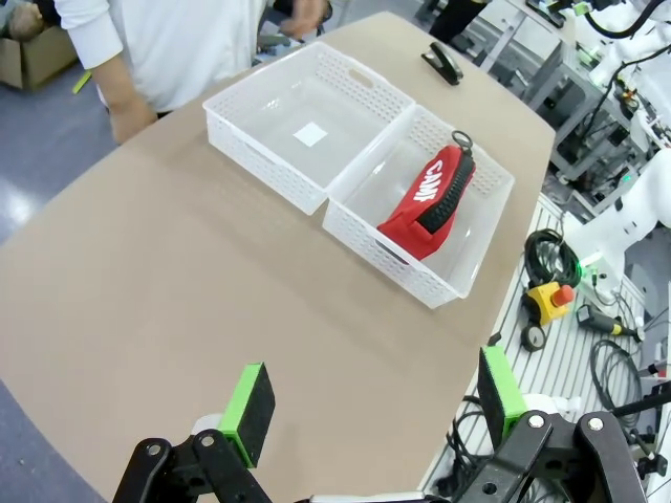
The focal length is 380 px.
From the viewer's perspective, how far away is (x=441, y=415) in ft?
1.463

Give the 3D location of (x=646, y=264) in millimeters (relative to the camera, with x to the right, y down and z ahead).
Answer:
(2322, 53, 2196)

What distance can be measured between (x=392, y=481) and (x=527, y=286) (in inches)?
22.58

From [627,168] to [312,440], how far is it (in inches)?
109.91

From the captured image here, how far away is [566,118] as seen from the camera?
215.5 centimetres

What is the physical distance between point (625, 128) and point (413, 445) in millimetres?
2404

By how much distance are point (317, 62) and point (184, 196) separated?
0.364 metres

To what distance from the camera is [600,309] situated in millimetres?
804

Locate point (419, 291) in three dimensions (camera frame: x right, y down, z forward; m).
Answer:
(0.109, 0.045, 0.497)

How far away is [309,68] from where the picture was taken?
64.3 centimetres

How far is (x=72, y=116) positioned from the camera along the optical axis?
1502 mm

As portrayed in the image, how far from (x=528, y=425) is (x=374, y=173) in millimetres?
545

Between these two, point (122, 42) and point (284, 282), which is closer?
point (284, 282)

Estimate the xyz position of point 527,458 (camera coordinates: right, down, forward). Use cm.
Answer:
(4.5, 4.8, 7.4)

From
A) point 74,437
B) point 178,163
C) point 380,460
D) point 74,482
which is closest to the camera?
point 74,437

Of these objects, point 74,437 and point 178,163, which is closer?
point 74,437

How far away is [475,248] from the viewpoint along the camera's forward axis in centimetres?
53.0

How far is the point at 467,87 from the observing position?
33.38 inches

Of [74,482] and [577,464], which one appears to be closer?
[577,464]

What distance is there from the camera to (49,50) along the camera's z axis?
4.573 feet

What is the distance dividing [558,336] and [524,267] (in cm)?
18.0

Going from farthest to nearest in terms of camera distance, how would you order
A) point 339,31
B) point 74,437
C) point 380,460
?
point 339,31
point 380,460
point 74,437

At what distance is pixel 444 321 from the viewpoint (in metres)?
0.512
